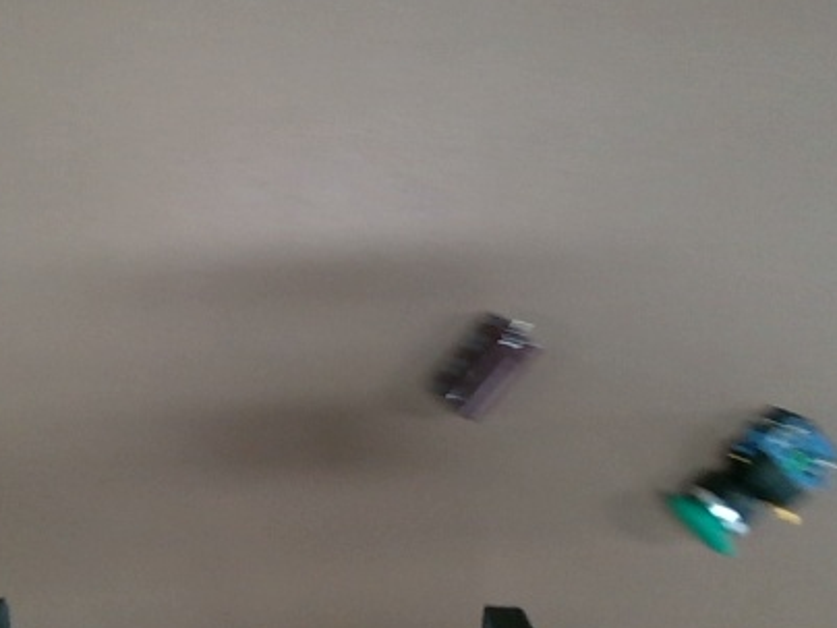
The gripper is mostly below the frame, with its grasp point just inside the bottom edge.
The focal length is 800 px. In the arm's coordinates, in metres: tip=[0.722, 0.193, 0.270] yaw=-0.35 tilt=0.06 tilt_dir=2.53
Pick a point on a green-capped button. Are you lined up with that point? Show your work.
Green-capped button: at (748, 483)
Where the gripper would land: (310, 388)
Error right in the image ≈ 0.226 m
Error up in the image ≈ -0.046 m
Image right, in the arm's axes = (cos(yaw), sin(yaw)) = (cos(-0.35), sin(-0.35)) = (0.939, -0.343)
Image up, in the arm's axes = (-sin(yaw), cos(yaw)) = (0.343, 0.939)
Move = error right * image right + error up * image up = 0.226 * (0.939, -0.343) + (-0.046) * (0.343, 0.939) = (0.196, -0.121) m
New position = tip + move = (0.722, 0.193) + (0.196, -0.121) = (0.918, 0.072) m
Distance to move = sqrt(0.196^2 + (-0.121)^2) = 0.230 m
Lined up (within 0.02 m)? 0.230 >= 0.02, so no
